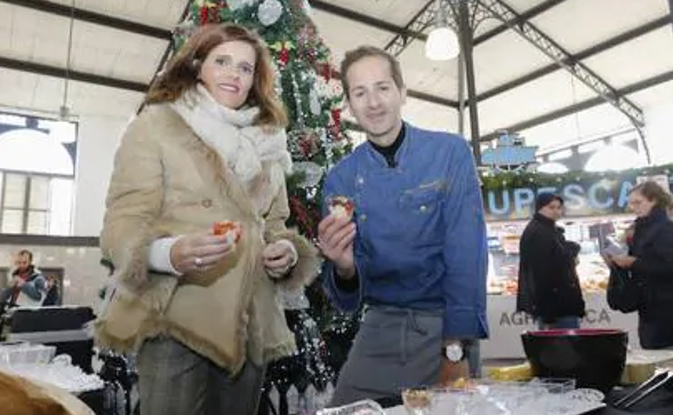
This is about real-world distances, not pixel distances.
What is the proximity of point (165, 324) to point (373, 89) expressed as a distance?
0.84m

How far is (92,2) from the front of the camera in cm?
1077

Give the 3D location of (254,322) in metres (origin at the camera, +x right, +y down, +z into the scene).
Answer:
(-0.22, 0.31, 1.49)

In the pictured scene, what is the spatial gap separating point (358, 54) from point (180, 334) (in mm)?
920

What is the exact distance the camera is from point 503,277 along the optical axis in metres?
7.87

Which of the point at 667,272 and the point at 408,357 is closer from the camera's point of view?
the point at 408,357

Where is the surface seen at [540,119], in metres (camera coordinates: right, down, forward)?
(6.24, -2.70, 16.13)

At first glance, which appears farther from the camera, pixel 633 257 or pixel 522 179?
pixel 522 179

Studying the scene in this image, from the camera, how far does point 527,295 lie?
4587mm

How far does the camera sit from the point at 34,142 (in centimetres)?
1400

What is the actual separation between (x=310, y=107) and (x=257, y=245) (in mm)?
2411

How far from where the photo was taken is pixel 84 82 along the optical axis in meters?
12.7

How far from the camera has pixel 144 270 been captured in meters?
1.32

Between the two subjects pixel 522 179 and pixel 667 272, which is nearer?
pixel 667 272

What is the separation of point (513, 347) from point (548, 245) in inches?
125

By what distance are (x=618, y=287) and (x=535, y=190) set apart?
14.8ft

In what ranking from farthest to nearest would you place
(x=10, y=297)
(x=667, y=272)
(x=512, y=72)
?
(x=512, y=72) > (x=10, y=297) > (x=667, y=272)

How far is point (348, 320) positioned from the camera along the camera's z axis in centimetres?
359

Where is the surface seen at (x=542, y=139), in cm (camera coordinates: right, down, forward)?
(662, -219, 1698)

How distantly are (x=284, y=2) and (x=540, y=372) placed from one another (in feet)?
10.9

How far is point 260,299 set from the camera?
1535mm

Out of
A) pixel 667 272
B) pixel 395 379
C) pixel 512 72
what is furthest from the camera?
pixel 512 72

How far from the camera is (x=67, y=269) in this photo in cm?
1241
